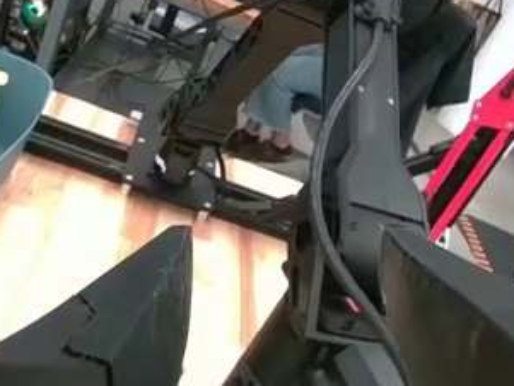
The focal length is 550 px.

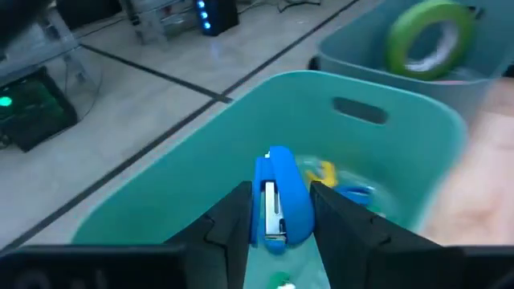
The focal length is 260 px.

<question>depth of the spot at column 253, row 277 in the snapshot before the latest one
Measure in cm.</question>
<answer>By my estimate, the spot at column 253, row 277 in the snapshot before the latest one is 68.3 cm from the camera.</answer>
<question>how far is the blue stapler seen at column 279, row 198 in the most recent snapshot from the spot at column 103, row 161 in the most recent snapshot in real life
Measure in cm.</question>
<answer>The Euclidean distance from the spot at column 103, row 161 in the most recent snapshot to the blue stapler seen at column 279, row 198 in the most recent snapshot measures 202.6 cm.</answer>
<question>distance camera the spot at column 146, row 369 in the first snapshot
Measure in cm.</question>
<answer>Looking through the camera, the spot at column 146, row 369 in the first snapshot is about 7.2 cm away.</answer>
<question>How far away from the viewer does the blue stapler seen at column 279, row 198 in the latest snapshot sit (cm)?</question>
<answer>The blue stapler seen at column 279, row 198 in the latest snapshot has a depth from the camera of 9.7 cm.</answer>
